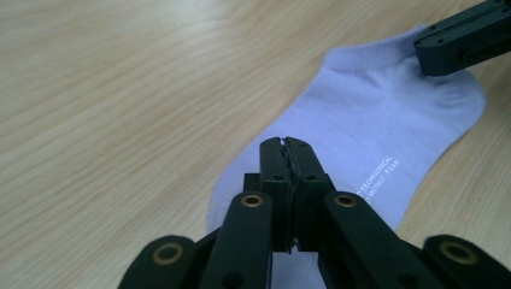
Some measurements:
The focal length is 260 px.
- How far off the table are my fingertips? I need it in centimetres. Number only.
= 2.9
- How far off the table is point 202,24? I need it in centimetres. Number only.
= 0.0
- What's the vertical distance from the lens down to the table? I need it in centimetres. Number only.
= 13.2
